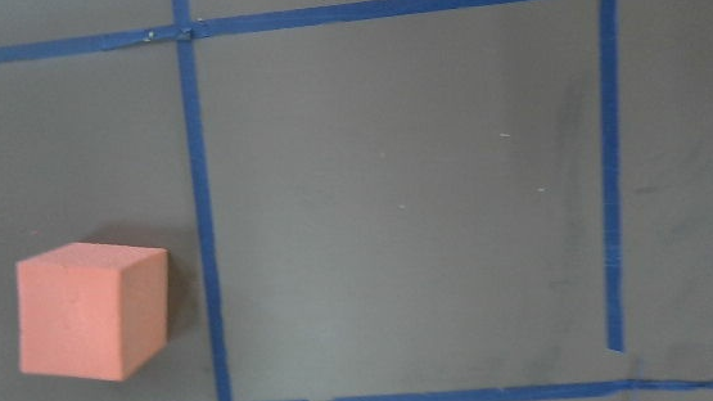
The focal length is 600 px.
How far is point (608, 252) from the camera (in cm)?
35.0
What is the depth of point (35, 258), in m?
0.314
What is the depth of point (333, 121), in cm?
34.9
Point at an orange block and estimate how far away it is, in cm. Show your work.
Position in the image: (91, 298)
Edges: (19, 311), (166, 311)
Apparent size = 166 - 19 = 147 px
Actual size ≈ 8.1 cm
Distance = focal length × actual size / apparent size = 600 × 8.1 / 147 = 33.1 cm
